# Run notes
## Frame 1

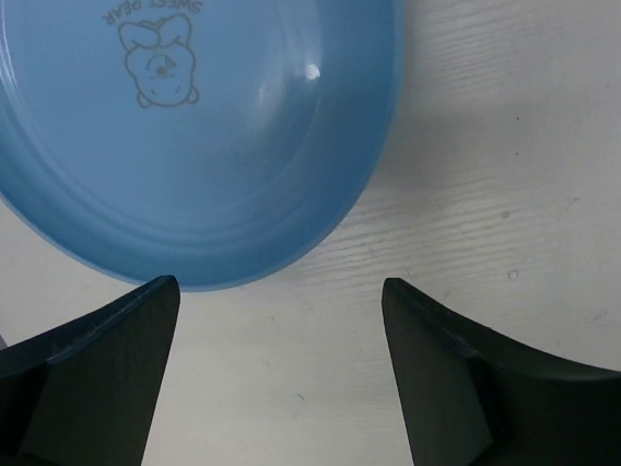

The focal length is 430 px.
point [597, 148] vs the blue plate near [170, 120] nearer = Point [597, 148]
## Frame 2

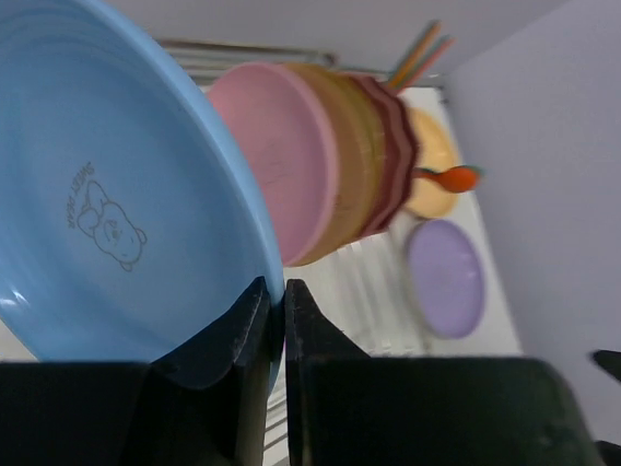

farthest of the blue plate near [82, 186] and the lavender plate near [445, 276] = The lavender plate
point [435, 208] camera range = 797 mm
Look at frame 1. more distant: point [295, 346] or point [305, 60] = Point [295, 346]
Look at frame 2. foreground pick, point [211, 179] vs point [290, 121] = Point [211, 179]
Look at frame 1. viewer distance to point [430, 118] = 175 mm
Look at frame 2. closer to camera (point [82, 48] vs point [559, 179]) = Point [82, 48]
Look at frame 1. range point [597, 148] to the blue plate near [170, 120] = 178 mm
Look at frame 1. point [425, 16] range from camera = 161 mm
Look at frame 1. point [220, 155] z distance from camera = 195 mm
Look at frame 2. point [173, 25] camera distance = 460 mm
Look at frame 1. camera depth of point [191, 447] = 288 mm
